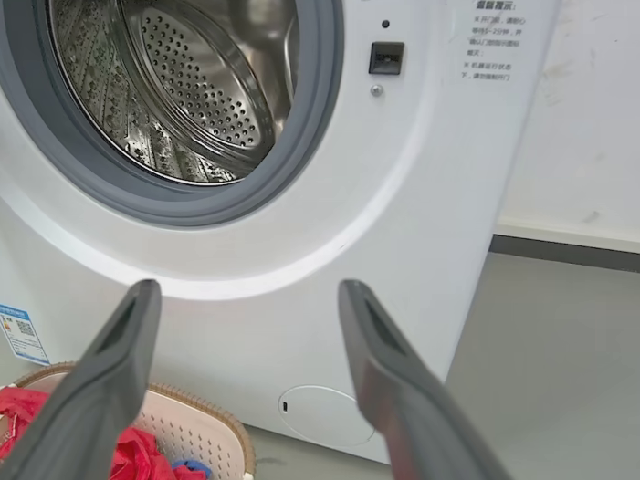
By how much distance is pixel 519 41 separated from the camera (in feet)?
0.999

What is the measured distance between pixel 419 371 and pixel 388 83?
0.985 ft

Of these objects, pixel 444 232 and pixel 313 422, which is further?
pixel 313 422

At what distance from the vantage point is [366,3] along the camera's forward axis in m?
0.327

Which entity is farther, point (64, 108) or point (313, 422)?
point (313, 422)

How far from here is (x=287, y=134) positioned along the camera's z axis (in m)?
0.380

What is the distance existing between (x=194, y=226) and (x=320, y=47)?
0.693 feet

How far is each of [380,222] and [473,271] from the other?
86 millimetres

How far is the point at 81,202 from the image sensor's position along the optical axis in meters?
0.468

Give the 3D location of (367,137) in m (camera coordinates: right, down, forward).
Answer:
(0.035, -0.081, 0.372)

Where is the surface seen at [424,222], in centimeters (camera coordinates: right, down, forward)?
(8.0, -1.4, 37.7)

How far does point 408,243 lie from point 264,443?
37.1cm

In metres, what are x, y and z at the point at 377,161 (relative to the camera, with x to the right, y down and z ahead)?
(0.044, -0.063, 0.378)

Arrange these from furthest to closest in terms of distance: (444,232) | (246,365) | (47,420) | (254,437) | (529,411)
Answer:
(529,411), (254,437), (246,365), (444,232), (47,420)

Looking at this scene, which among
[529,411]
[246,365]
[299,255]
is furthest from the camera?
[529,411]

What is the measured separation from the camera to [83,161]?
450 mm

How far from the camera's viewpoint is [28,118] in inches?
16.88

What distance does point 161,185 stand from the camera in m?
0.468

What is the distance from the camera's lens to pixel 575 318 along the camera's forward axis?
86.6 centimetres

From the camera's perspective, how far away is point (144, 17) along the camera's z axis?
72.3 centimetres

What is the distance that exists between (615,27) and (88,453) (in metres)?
0.969

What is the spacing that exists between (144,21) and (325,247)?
559mm

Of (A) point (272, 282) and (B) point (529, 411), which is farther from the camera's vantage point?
(B) point (529, 411)
